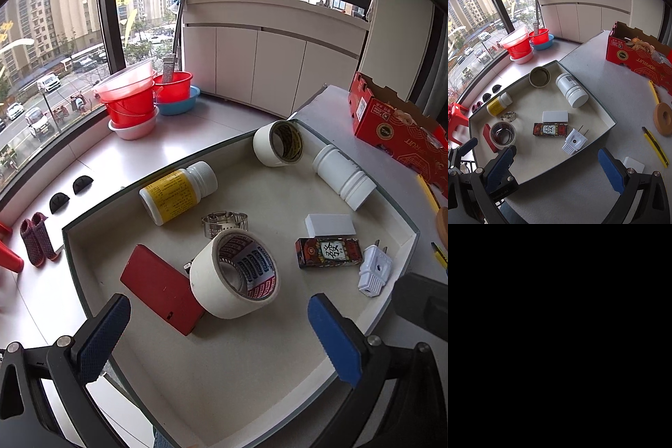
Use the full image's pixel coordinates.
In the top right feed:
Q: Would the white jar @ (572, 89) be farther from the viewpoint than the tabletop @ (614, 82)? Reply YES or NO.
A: NO
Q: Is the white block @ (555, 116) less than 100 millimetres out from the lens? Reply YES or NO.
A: NO
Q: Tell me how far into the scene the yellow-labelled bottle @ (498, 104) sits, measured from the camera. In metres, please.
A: 0.215 metres
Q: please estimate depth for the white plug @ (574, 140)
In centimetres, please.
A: 17.7 centimetres
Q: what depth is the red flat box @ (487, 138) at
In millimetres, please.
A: 198 millimetres
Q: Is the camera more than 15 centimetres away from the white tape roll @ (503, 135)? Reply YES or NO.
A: YES
